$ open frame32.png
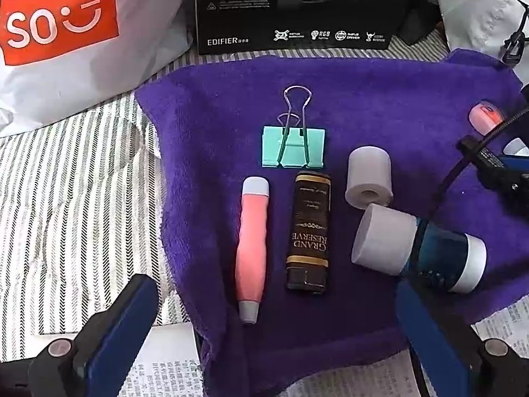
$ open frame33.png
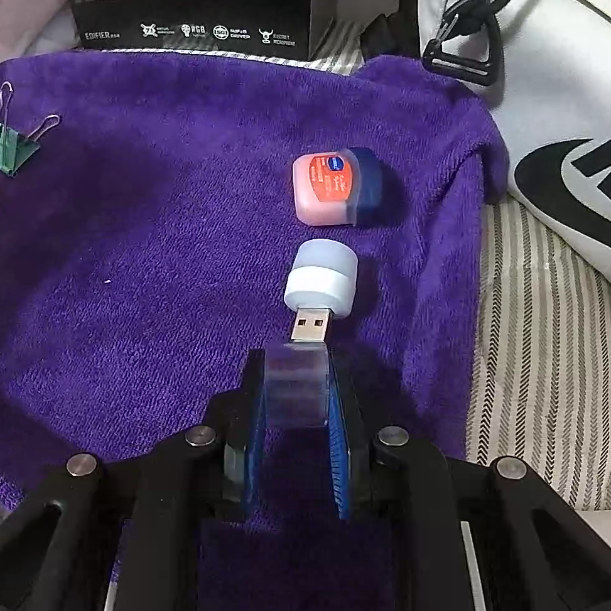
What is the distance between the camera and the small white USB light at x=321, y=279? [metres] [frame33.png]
0.123
